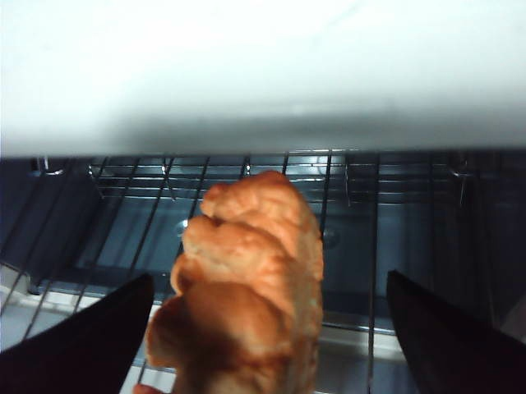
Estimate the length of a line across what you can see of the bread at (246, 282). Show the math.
Real size ≈ 4.5 cm
Endpoints: (171, 282), (320, 282)
Size in the image = 320 − 171 = 149 px
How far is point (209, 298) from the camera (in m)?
0.099
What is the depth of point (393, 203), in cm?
23.7
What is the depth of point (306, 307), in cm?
10.7
